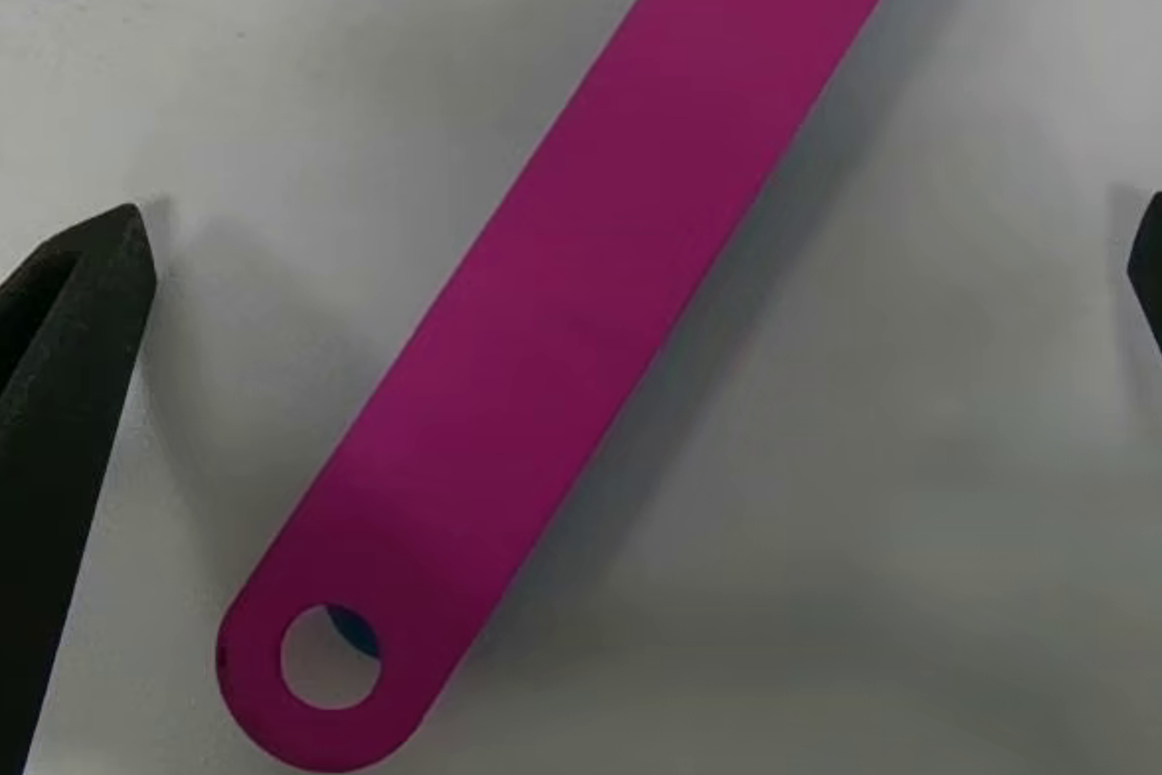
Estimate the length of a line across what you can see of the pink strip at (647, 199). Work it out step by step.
Physical span ≈ 1.9 cm
Endpoints: (548, 134), (720, 247)
Apparent span = √((720 − 548)² + (247 − 134)²) = 206 px
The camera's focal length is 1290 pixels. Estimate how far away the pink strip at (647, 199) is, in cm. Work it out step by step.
Distance from the camera = focal length × physical span / apparent span = 1290 × 1.9 / 206 = 11.9 cm
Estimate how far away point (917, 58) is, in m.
0.138
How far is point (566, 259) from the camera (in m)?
0.120
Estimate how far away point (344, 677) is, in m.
0.119
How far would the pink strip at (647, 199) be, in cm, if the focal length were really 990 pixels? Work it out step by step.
Distance from the camera = focal length × physical span / apparent span = 990 × 1.9 / 206 = 9.1 cm
